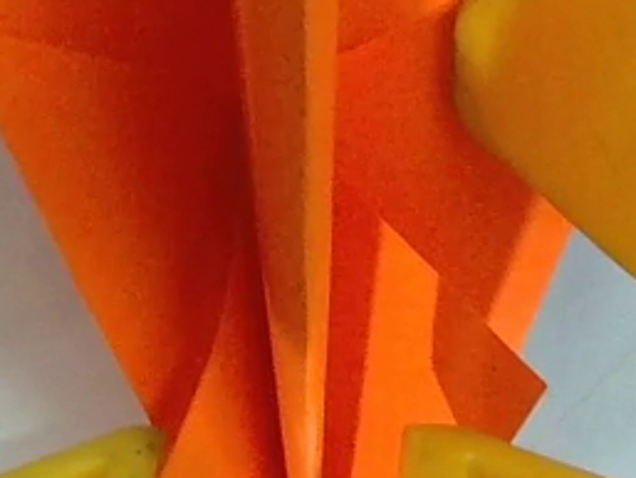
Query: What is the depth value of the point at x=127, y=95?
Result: Looks like 0.096 metres.
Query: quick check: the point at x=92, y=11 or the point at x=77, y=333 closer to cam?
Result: The nearer one is the point at x=92, y=11.
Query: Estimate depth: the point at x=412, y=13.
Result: Somewhere near 0.102 metres.
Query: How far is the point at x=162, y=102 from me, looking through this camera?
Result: The depth is 0.097 metres.
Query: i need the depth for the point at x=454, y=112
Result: It's about 0.110 metres away.
